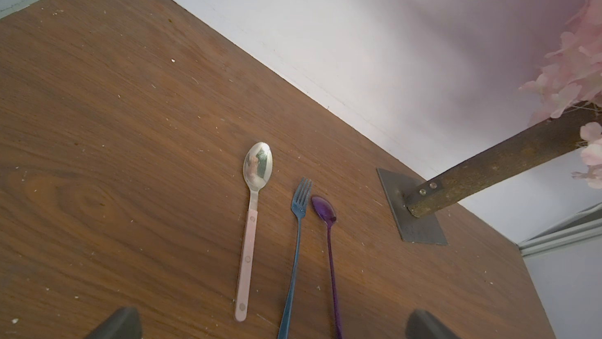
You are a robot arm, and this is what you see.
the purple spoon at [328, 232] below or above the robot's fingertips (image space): Above
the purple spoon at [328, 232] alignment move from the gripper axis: 8.6 cm right, 19.0 cm down
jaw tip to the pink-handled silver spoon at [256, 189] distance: 28.3 cm
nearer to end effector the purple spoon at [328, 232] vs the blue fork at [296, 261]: The blue fork
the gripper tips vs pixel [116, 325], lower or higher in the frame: Higher
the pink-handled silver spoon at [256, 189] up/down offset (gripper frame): 11.8 cm down
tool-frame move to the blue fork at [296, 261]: 3.3 cm right, 18.6 cm down, 20.2 cm forward
